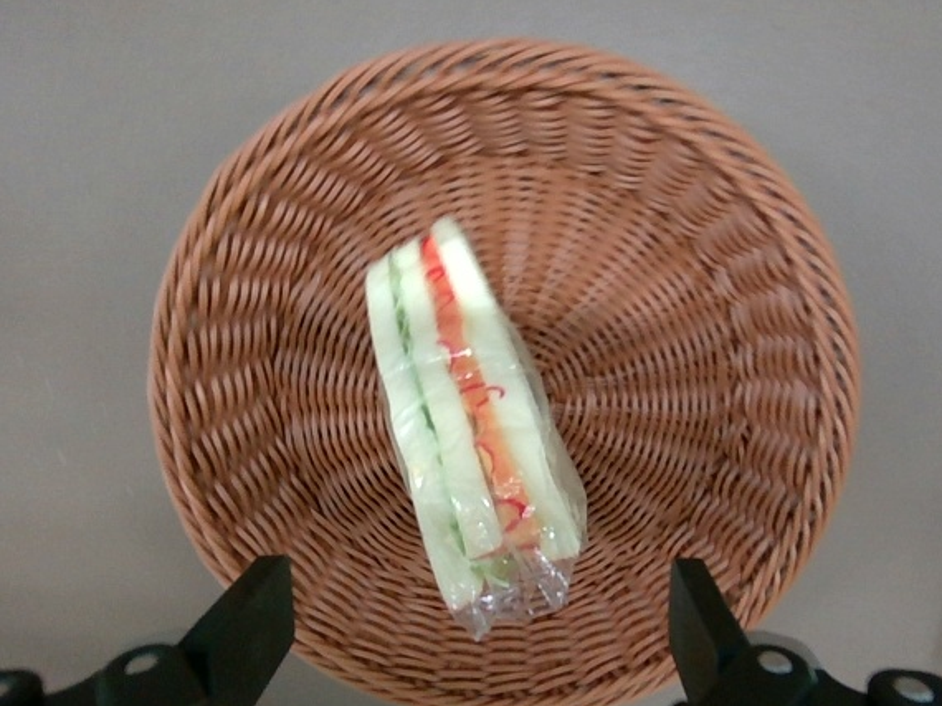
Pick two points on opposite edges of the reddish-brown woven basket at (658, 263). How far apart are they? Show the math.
True span ≈ 28.7 cm
Edges: (151, 380), (856, 380)
Span in pixels = 856 - 151 = 705 px
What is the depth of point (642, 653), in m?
0.299
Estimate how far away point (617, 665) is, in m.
0.300
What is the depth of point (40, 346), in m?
0.313
